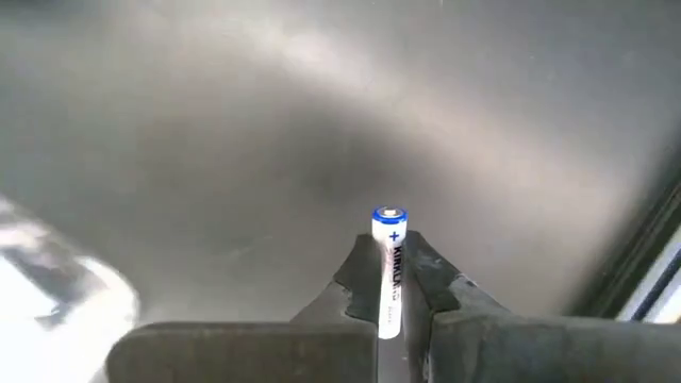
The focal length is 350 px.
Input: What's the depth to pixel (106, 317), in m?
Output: 0.193
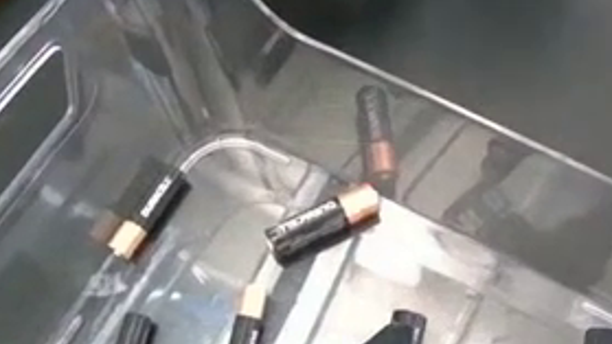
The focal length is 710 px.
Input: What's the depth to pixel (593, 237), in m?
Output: 0.255
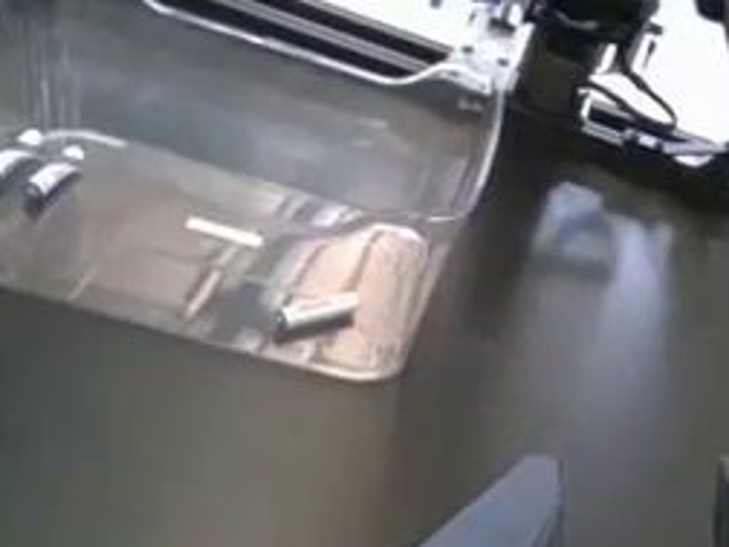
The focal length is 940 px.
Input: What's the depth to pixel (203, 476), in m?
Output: 0.390
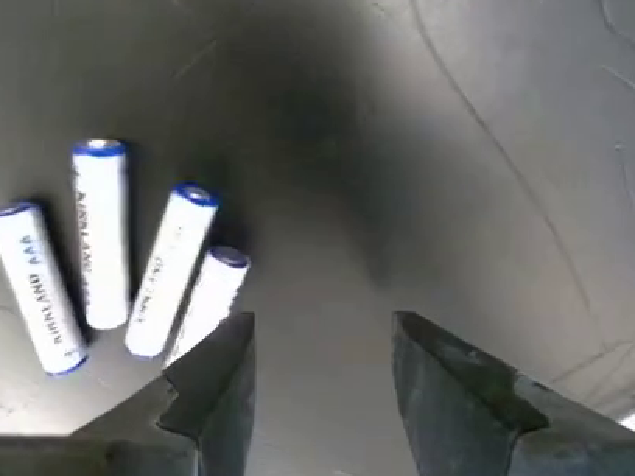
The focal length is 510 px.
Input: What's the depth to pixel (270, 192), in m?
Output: 0.120
